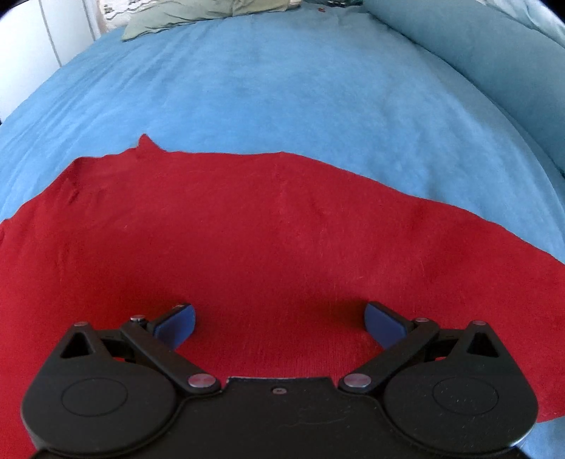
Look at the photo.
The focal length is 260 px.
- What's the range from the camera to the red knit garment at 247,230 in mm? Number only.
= 149
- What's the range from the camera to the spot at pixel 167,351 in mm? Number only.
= 72
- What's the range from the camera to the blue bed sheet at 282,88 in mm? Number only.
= 251
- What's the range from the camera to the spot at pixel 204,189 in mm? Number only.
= 166
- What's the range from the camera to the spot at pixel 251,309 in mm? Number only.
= 128
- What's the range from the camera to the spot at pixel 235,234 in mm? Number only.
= 148
